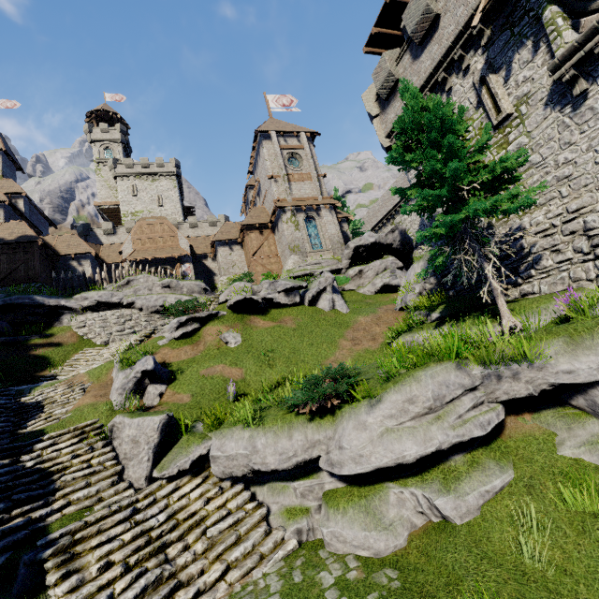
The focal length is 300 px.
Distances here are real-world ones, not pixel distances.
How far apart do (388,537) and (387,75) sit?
20017 millimetres

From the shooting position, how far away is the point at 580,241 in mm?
9820

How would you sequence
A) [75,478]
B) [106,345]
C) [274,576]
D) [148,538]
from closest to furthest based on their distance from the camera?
[274,576], [148,538], [75,478], [106,345]

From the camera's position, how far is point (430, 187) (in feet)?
39.4

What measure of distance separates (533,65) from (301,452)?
1503cm

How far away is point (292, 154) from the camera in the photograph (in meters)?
32.1

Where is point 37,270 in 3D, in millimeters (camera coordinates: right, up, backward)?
(-21672, 2365, -24812)

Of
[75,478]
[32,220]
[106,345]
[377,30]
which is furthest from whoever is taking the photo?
[32,220]

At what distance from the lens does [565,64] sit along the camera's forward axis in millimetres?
9539

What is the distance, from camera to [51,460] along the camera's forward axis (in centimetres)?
882

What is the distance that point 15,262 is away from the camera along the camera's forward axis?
2459 centimetres

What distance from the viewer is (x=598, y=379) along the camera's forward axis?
5410 millimetres

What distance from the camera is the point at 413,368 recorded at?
759cm

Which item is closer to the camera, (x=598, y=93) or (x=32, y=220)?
(x=598, y=93)

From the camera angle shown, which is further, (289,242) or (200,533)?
(289,242)

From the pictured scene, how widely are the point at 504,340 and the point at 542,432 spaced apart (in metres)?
1.90

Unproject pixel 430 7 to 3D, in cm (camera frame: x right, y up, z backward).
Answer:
(582, 1290, -1325)

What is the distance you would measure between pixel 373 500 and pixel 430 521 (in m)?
1.07

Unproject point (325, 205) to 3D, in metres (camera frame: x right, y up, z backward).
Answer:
(2.66, 9.71, -30.92)

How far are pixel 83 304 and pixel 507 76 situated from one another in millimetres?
25970

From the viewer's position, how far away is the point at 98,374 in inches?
519

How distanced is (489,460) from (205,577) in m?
6.01
